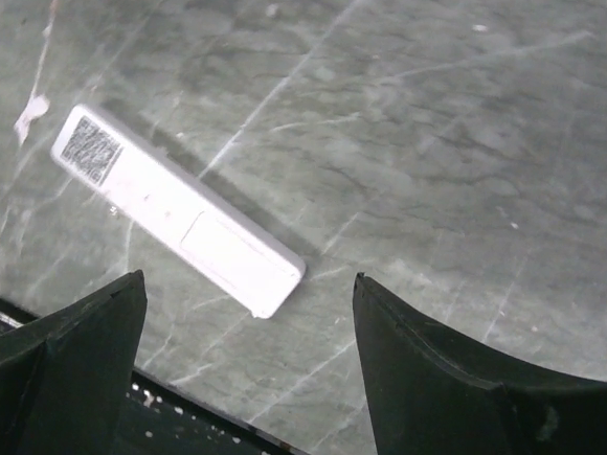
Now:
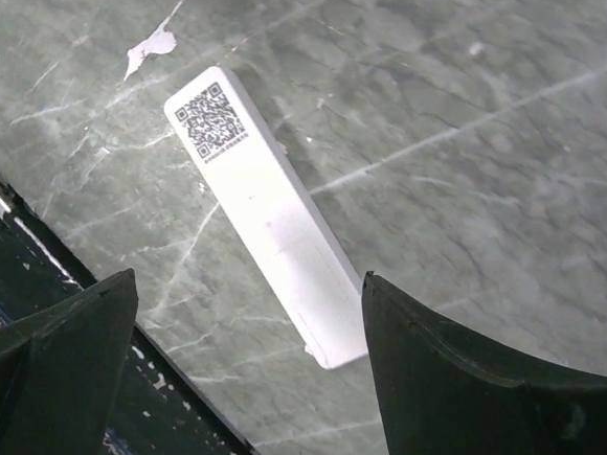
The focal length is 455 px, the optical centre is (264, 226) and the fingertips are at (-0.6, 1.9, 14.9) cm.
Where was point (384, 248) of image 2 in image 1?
[275, 198]
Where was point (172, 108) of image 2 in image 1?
[58, 152]
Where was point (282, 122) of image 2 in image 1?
[154, 130]
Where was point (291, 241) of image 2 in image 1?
[192, 221]
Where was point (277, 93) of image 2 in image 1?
[141, 108]
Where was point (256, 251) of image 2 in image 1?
[175, 245]
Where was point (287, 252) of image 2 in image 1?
[193, 233]
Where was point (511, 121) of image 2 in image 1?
[324, 54]
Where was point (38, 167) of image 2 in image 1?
out of view
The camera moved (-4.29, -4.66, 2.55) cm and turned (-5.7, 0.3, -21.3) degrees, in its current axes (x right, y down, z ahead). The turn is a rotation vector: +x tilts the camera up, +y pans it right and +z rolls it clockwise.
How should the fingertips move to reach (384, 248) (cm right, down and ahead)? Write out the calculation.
In image 1: (275, 198)
Lens distortion: small
Corrected for the turn = (275, 198) rotated by (5.7, -0.3, 21.3) degrees = (291, 159)
Parallax in x = 291 - 384 = -93 px
Pixels from centre = 291 - 264 = 27 px
Depth = (focal length * move right - pixels from centre * move ahead) / parallax = (455 * (-4.29) - 27 * 2.55) / (-93) = (-1951.95 - 68.85) / (-93) = -2020.8 / (-93) = 21.7 cm
Right of the camera = (x - centre x) * depth / focal length = (384 - 264) * 21.7 / 455 = 5.7 cm
Down from the camera = (y - centre y) * depth / focal length = (248 - 226) * 21.7 / 455 = 1.0 cm
Offset = (right, down, depth) - fingertips = (5.7, 1.0, 21.7) - (-0.6, 1.9, 14.9) = (6.3, -0.9, 6.8) cm
Would the fingertips close on that exact spot? no
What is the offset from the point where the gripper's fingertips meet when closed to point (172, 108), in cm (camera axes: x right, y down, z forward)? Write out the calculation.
In image 1: (58, 152)
Lens distortion: small
Corrected for the turn = (58, 152) rotated by (5.7, -0.3, 21.3) degrees = (100, 32)
Parallax in y = 32 - 108 = -76 px
Pixels from centre = 32 - 226 = -194 px
Depth = (focal length * move down - pixels from centre * move ahead) / parallax = (455 * (-4.66) - (-194) * 2.55) / (-76) = (-2120.3 - (-494.7)) / (-76) = -1625.6 / (-76) = 21.4 cm
Right of the camera = (x - centre x) * depth / focal length = (172 - 264) * 21.4 / 455 = -4.3 cm
Down from the camera = (y - centre y) * depth / focal length = (108 - 226) * 21.4 / 455 = -5.5 cm
Offset = (right, down, depth) - fingertips = (-4.3, -5.5, 21.4) - (-0.6, 1.9, 14.9) = (-3.7, -7.4, 6.5) cm
Would the fingertips close on that exact spot? no
